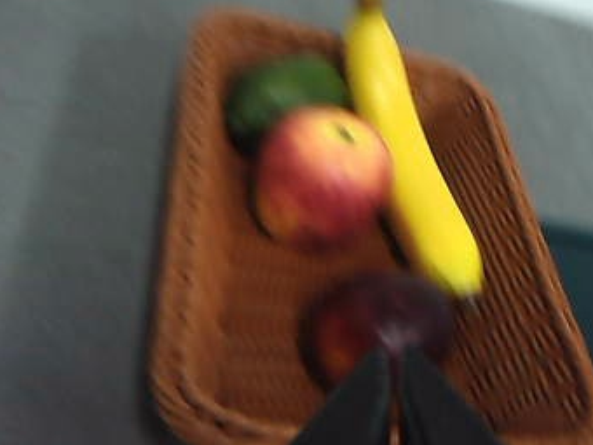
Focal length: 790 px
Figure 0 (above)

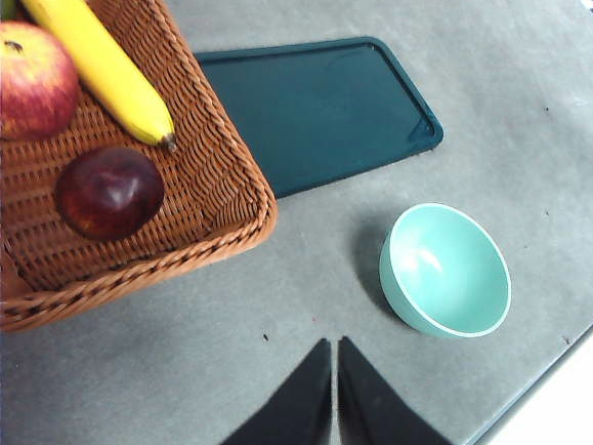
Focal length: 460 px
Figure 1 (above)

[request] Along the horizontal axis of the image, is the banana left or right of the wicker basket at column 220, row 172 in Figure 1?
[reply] left
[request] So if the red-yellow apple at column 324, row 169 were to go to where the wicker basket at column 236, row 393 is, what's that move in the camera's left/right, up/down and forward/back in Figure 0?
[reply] left: 35 millimetres, down: 98 millimetres, back: 35 millimetres
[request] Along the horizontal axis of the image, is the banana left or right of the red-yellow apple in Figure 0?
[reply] right
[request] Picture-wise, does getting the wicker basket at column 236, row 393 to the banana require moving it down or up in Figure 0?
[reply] up
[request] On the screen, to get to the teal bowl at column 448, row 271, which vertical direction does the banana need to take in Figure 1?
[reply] down
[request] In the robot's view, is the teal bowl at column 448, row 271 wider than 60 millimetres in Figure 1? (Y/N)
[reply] Y
